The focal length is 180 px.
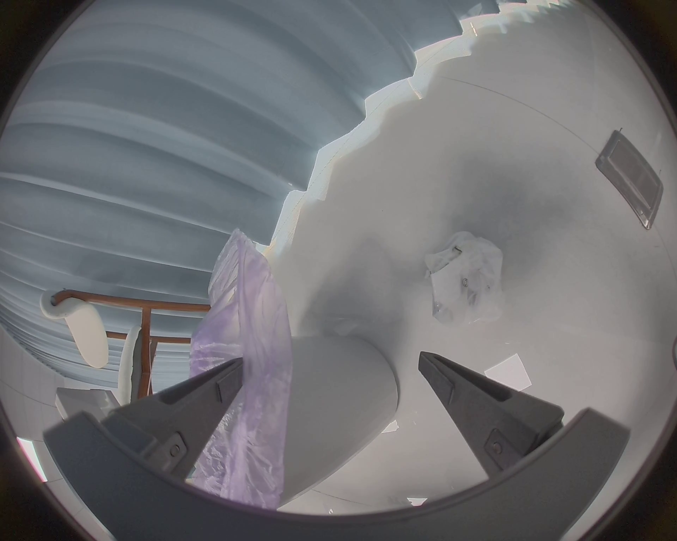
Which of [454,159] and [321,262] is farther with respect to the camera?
[321,262]

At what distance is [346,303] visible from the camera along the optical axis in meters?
0.34

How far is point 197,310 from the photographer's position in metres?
0.52

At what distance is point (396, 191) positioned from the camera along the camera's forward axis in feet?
1.01

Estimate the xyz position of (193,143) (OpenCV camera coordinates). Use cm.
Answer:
(-30.1, -26.5, 27.1)

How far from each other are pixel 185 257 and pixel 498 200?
78.1 centimetres

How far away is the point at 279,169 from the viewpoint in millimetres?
408

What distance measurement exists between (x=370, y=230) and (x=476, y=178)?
0.648 ft

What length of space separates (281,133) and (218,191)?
22.7 centimetres

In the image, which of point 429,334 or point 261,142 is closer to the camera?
point 429,334

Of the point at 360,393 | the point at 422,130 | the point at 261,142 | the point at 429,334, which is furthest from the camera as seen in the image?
the point at 261,142

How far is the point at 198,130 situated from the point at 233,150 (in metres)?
0.09

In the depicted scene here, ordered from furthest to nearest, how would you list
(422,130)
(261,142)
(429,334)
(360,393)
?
(261,142) → (422,130) → (429,334) → (360,393)

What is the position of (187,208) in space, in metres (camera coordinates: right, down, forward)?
(-0.390, -0.160, 0.378)

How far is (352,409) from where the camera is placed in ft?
0.56

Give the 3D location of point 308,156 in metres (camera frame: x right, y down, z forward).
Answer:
(-0.081, -0.316, 0.457)

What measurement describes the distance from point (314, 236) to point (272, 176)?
0.19 m

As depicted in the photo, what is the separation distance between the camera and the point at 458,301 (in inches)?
5.97

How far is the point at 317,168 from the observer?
1.632 ft

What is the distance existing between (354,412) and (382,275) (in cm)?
20.5

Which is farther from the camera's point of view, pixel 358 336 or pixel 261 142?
pixel 261 142

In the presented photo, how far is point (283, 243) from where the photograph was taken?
0.57 metres

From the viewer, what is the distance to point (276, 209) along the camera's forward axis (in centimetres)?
55.4
